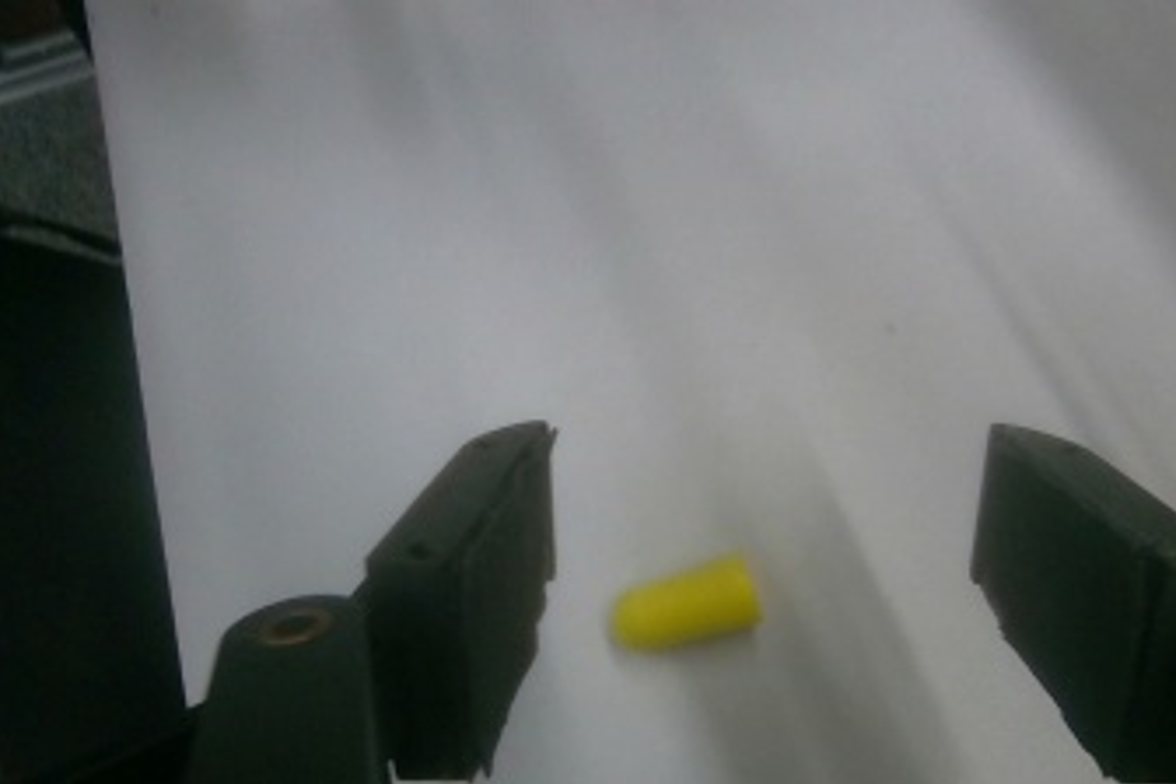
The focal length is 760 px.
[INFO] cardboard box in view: 0.
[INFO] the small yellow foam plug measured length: 2.4 centimeters.
